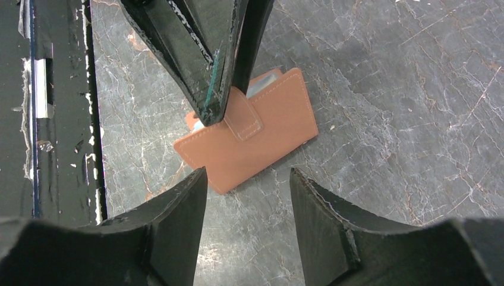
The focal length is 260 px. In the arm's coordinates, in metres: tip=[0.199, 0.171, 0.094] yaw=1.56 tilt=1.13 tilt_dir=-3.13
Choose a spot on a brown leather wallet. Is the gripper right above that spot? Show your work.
Brown leather wallet: at (268, 124)
Spot straight below the gripper: (253, 185)
Gap right in the image ≈ 0.013 m
Gap up in the image ≈ 0.042 m
Image right, in the arm's axes = (cos(yaw), sin(yaw)) = (cos(1.56), sin(1.56)) = (0.011, 1.000)
Image up, in the arm's axes = (-sin(yaw), cos(yaw)) = (-1.000, 0.011)
Move = gap right × image right + gap up × image up = 0.013 × (0.011, 1.000) + 0.042 × (-1.000, 0.011) = (-0.042, 0.013) m
Target = tip + move = (0.199, 0.171) + (-0.042, 0.013) = (0.157, 0.184) m
Distance to move = √((-0.042)² + 0.013²) = 0.044 m
Lined up (within 0.02 m)? 0.044 ≥ 0.02, so no
